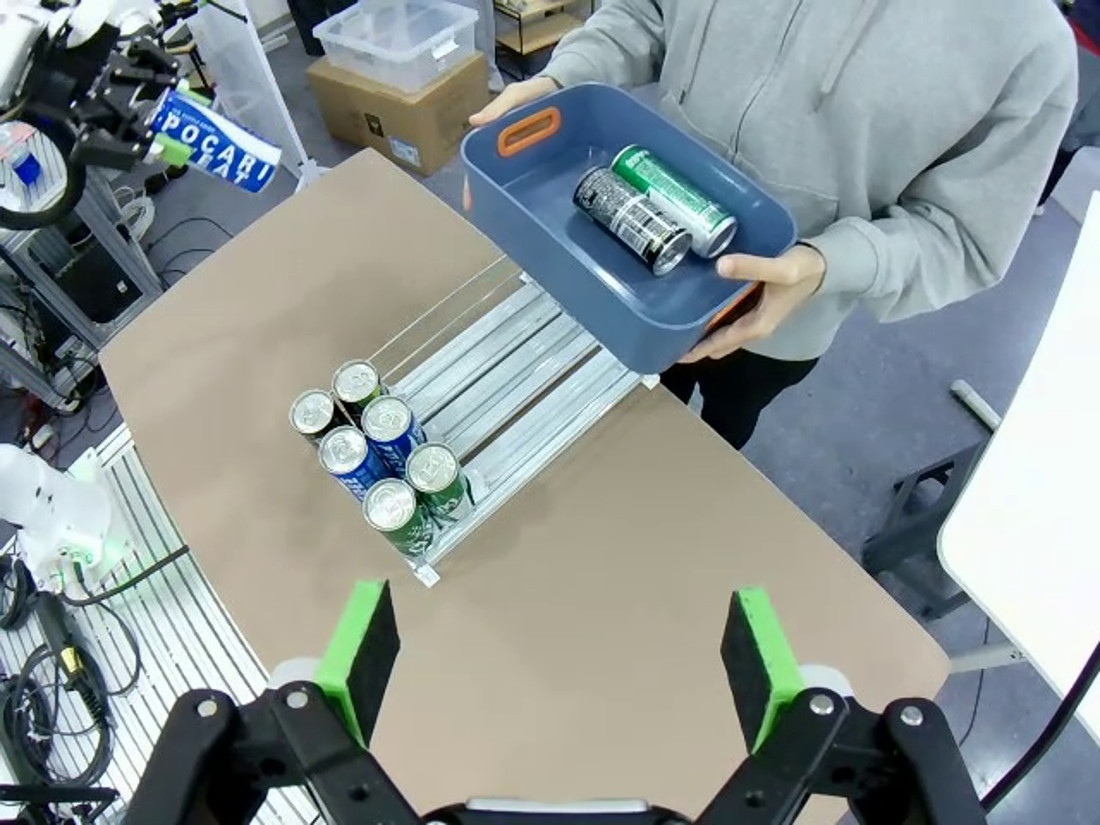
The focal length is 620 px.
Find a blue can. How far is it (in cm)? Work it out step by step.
Pixel: (346, 454)
Opposite edges: (336, 477), (368, 445)
Size in the image = sqrt((368 - 336)^2 + (477 - 445)^2) = 45 px
Physical size ≈ 4.5 cm
Distance from the camera = focal length * physical size / size in the image = 620 * 4.5 / 45 = 62.0 cm
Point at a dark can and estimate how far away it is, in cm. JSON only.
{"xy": [605, 196], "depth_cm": 56.3}
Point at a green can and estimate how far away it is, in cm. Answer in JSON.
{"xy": [712, 227], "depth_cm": 53.7}
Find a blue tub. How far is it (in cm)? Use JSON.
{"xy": [528, 158], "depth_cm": 61.3}
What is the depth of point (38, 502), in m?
0.671
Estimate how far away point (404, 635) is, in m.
0.655
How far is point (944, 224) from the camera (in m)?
0.489
